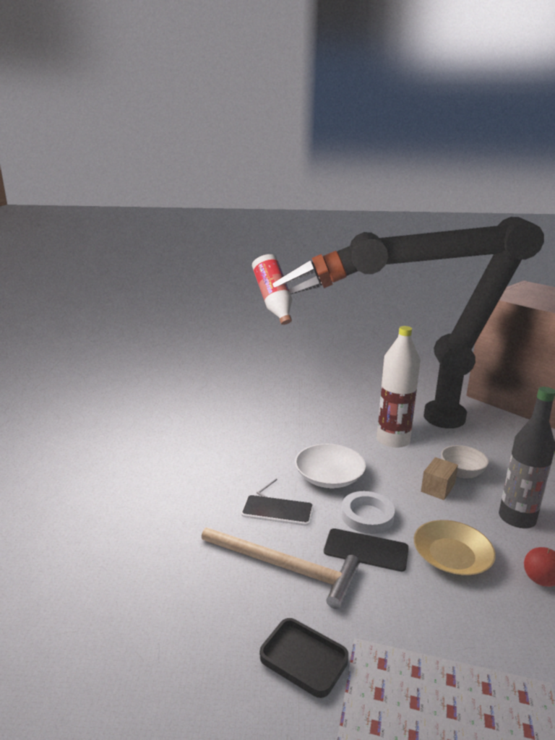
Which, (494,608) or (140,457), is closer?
(494,608)

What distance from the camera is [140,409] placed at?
63.06 inches

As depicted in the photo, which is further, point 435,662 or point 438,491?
point 438,491

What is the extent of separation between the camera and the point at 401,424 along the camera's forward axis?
1401 millimetres

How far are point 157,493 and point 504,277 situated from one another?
38.57 inches

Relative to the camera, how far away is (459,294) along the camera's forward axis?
8.933ft

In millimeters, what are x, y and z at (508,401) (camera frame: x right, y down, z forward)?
(669, 91, 1606)

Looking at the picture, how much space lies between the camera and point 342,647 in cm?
86.4

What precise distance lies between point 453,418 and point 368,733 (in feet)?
2.972

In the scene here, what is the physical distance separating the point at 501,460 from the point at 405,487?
28.9 cm

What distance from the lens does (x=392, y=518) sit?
1.145 metres

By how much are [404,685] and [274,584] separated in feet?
0.901

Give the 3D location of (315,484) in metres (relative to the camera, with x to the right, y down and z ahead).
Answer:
(0.085, 0.257, 1.244)

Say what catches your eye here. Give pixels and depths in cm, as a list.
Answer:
- bowl (329, 465): 134.3 cm
- phone (367, 549): 107.4 cm

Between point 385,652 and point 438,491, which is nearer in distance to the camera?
point 385,652

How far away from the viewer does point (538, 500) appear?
112.3cm

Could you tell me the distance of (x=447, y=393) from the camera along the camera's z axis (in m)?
1.503

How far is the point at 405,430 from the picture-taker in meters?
1.413
